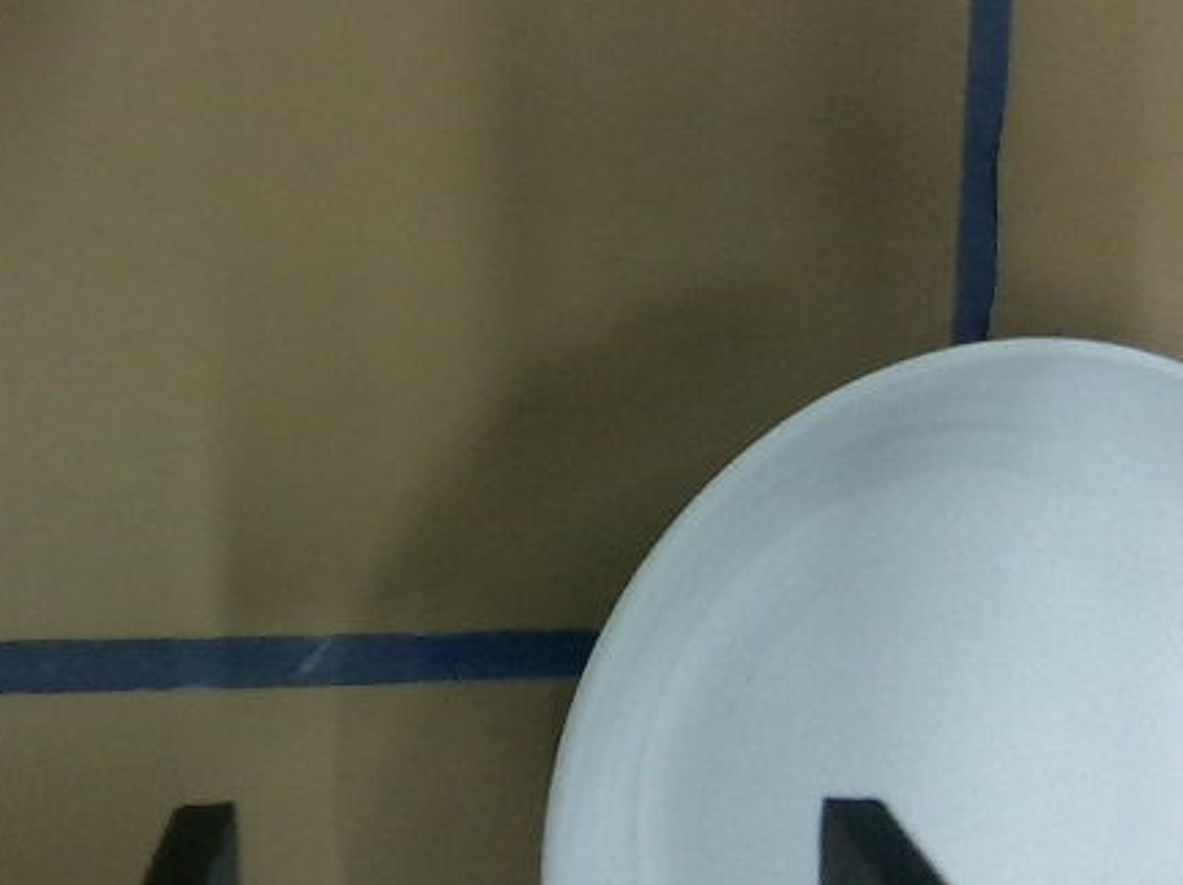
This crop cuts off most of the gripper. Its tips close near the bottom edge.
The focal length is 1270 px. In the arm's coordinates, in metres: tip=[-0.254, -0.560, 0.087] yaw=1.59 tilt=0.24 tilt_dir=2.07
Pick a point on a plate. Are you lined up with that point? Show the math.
Plate: pixel (965, 670)
Where the gripper would land: (397, 696)
Error right in the image ≈ 0.123 m
Error up in the image ≈ -0.002 m
Image right, in the arm's axes = (cos(yaw), sin(yaw)) = (cos(1.59), sin(1.59)) = (-0.019, 1.000)
Image up, in the arm's axes = (-sin(yaw), cos(yaw)) = (-1.000, -0.019)
Move = error right × image right + error up × image up = 0.123 × (-0.019, 1.000) + (-0.002) × (-1.000, -0.019) = (0.000, 0.123) m
Target = tip + move = (-0.254, -0.560) + (0.000, 0.123) = (-0.254, -0.437) m
Length of the move = √(0.000² + 0.123²) = 0.123 m
Lined up (within 0.02 m)? 0.123 ≥ 0.02, so no
